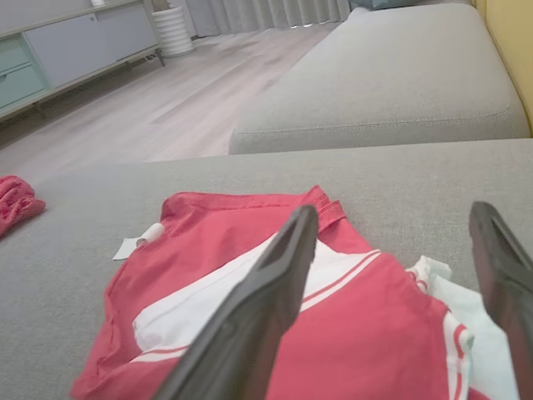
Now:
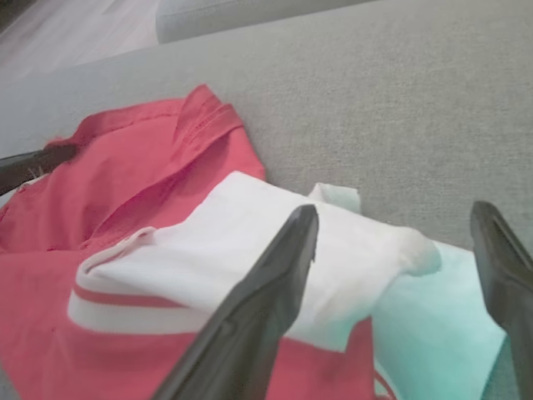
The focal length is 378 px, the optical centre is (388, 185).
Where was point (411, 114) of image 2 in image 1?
hidden
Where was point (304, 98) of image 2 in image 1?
[388, 203]
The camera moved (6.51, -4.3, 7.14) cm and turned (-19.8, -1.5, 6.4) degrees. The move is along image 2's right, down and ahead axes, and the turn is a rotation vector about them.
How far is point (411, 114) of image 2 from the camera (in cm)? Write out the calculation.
In image 1: hidden, so can't triangulate
Depth by eye ~ 23.7 cm
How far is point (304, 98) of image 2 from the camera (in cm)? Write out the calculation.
In image 1: (388, 203)
Lens distortion: small
Without the rotation = (388, 203) rotated by (19.8, 1.5, -6.4) degrees = (393, 68)
Shift in x = 393 - 304 = 89 px
Pixels from centre = 393 - 388 = 5 px
Depth = (focal length * move right - pixels from centre * move ahead) / shift = (378 * 6.51 - 5 * 7.14) / 89 = (2460.78 - 35.7) / 89 = 2425.08 / 89 = 27.2 cm
